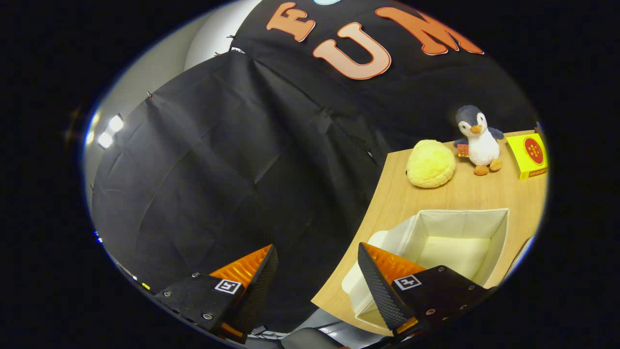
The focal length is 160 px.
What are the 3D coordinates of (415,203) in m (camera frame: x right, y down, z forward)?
(0.336, 0.104, 0.420)

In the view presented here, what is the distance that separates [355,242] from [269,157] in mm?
575

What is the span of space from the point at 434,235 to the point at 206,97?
109.2cm

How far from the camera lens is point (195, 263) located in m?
0.496

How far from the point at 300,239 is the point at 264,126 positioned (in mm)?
711

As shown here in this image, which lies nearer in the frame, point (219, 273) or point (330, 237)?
point (219, 273)

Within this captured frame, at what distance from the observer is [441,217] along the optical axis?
0.702ft

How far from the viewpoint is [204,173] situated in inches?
23.43

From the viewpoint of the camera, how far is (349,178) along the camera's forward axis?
96.9 cm

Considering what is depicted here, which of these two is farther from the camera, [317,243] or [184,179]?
[317,243]

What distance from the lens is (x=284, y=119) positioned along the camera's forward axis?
822mm

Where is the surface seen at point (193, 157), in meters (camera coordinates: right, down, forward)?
(-0.520, -0.095, 0.571)

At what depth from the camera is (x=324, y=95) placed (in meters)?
0.779

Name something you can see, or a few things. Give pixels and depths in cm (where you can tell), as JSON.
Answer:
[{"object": "open storage box", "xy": [451, 243]}, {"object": "table", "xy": [388, 204], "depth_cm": 51.3}]

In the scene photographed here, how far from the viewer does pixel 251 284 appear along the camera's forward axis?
0.071 metres

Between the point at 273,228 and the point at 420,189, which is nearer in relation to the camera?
the point at 420,189

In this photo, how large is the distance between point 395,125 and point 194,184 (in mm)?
1016

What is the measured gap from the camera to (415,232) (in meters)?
0.236
